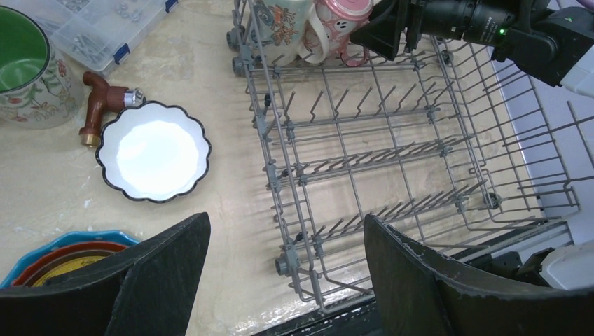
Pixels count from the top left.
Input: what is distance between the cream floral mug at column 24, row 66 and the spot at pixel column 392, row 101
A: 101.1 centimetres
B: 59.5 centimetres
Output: B
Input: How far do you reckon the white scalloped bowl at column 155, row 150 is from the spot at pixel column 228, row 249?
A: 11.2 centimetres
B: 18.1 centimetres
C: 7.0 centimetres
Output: B
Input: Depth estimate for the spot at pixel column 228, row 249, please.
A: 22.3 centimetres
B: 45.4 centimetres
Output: B
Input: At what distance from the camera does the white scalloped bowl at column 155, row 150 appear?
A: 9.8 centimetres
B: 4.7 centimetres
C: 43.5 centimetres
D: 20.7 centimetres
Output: C
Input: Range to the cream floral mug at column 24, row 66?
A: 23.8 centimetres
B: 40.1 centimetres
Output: B
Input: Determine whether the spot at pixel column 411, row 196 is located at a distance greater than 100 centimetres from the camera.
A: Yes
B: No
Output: B
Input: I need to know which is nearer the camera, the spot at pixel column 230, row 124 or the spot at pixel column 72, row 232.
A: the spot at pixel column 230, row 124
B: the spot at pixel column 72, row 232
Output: B
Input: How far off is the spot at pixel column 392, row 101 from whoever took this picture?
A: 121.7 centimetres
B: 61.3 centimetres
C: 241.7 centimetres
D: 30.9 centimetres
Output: B
